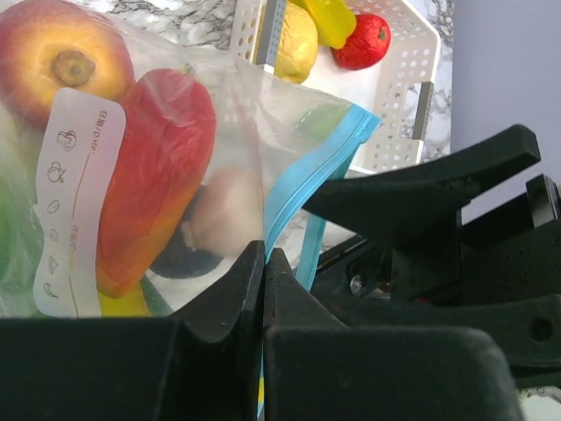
farther-by the surface at column 421, row 111 vs the surface at column 299, row 294: 17 inches.
Euclidean the surface at column 159, row 234–the surface at column 421, row 111: 18 inches.
depth at the surface at column 182, row 141: 7 inches.
straight-line distance the surface at column 299, row 294 to the surface at column 182, row 141: 4 inches.
closer to camera (the surface at column 159, row 234 vs the surface at column 186, row 33): The surface at column 159, row 234.
measured depth of the surface at column 473, row 325: 6 inches.
